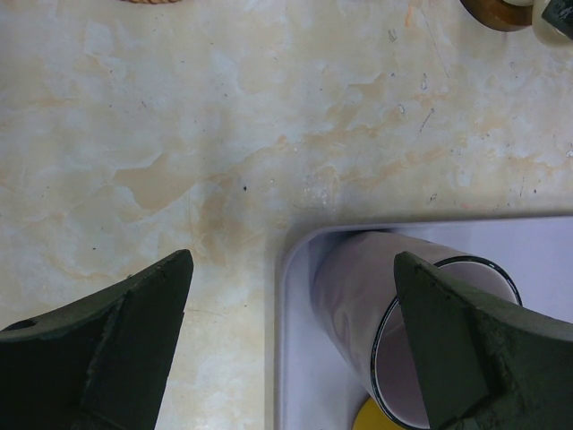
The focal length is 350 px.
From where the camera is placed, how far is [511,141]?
10.56 inches

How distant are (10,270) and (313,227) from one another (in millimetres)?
172

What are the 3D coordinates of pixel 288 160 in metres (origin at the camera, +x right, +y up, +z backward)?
(-0.001, 0.034, -0.219)

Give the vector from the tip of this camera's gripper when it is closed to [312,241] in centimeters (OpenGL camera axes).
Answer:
(1.3, 0.2, -7.9)

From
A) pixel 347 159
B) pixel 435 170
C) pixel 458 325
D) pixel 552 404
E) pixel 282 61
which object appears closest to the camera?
pixel 552 404

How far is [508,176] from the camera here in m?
0.27

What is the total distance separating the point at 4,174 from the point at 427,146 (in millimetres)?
254

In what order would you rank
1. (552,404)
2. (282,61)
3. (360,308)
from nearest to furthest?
(552,404) < (360,308) < (282,61)

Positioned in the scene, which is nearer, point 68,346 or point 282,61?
point 68,346

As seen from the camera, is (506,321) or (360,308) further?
(360,308)

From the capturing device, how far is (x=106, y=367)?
8.3 cm

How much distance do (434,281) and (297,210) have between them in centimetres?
12.8

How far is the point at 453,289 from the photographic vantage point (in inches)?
3.91

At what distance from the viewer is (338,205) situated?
0.766ft

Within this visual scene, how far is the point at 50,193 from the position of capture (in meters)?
0.18

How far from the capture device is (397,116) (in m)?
0.24

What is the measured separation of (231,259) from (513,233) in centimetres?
22.5

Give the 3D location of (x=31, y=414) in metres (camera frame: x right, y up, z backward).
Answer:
(-0.048, -0.036, -0.064)

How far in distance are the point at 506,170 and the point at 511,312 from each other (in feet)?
0.75

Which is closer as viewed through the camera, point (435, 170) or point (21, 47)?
point (21, 47)

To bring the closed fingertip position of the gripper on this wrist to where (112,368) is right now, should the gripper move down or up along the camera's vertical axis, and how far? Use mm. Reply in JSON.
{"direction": "down", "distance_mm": 19}

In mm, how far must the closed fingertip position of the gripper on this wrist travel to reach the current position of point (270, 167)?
84

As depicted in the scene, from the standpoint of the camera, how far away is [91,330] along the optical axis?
77 millimetres

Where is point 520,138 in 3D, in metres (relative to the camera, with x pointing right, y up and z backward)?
(0.179, 0.060, -0.270)

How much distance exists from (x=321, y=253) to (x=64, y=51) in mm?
183

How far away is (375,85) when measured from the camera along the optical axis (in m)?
0.23

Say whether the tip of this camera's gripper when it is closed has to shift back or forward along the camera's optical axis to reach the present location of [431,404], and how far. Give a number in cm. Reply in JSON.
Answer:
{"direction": "back", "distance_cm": 3.9}
